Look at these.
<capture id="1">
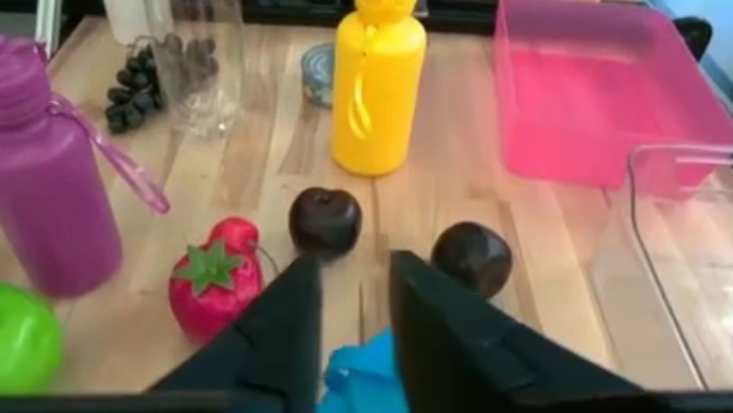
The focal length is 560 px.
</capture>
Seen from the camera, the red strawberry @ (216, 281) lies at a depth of thirty-five centimetres.
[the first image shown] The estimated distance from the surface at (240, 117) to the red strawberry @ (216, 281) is twenty-six centimetres.
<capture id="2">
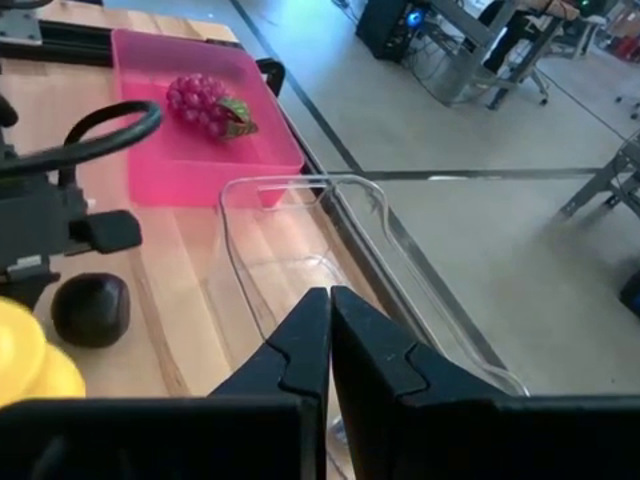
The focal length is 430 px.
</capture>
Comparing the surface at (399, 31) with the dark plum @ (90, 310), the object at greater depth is the surface at (399, 31).
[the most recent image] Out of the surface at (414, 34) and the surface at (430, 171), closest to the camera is the surface at (430, 171).
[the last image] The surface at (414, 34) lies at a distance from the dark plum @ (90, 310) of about three hundred sixty-two centimetres.
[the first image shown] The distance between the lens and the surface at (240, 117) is fifty-seven centimetres.
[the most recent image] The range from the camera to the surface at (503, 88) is three hundred fifty-four centimetres.
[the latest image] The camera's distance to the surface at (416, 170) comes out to two hundred forty-six centimetres.
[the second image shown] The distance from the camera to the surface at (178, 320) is thirty-seven centimetres.
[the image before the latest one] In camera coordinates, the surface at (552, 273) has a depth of forty-six centimetres.
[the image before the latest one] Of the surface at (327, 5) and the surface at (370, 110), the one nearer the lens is the surface at (370, 110).
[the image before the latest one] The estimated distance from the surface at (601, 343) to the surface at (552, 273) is six centimetres.
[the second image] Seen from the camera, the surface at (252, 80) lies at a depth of fifty-nine centimetres.
